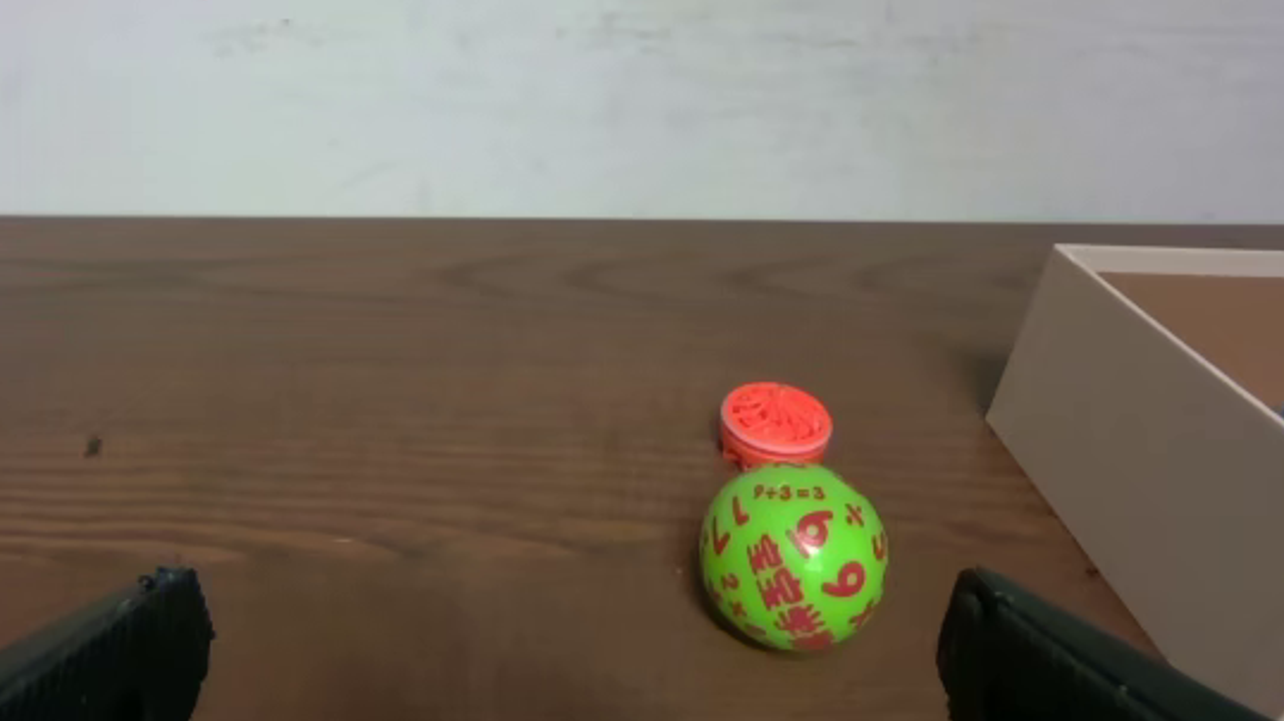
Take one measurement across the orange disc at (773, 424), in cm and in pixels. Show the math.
Real span ≈ 5.2 cm
Endpoints: (721, 424), (831, 424)
Span in the image = 831 − 721 = 110 px
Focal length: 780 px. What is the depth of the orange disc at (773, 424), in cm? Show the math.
Depth = focal length × real span / span in the image = 780 × 5.2 / 110 = 36.9 cm
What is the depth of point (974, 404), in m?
0.424
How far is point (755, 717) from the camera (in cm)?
26.6
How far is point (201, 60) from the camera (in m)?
0.545
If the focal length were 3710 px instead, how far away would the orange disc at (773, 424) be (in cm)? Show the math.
Depth = focal length × real span / span in the image = 3710 × 5.2 / 110 = 175.4 cm
